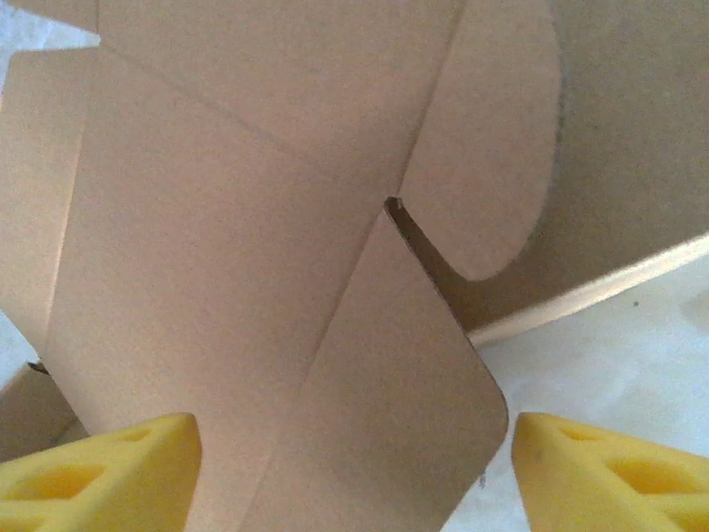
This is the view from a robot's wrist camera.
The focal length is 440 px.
I need to center on the brown corrugated cardboard box at (x=242, y=283). Shift left or right? Use a full sentence. Compared with the jaws, the brown corrugated cardboard box at (x=242, y=283) is off to the left.
How far away along the pointing direction is the brown corrugated cardboard box at (x=242, y=283) from the gripper fingertips? Use a full sentence. Measured along the approach axis, the fingertips are short of the brown corrugated cardboard box at (x=242, y=283) by 4.8 cm.
What's the image-vertical offset of the brown corrugated cardboard box at (x=242, y=283) from the gripper's line in the wrist camera? Use a full sentence. The vertical component of the brown corrugated cardboard box at (x=242, y=283)'s offset from the gripper axis, in the wrist image, is 1.2 cm up.
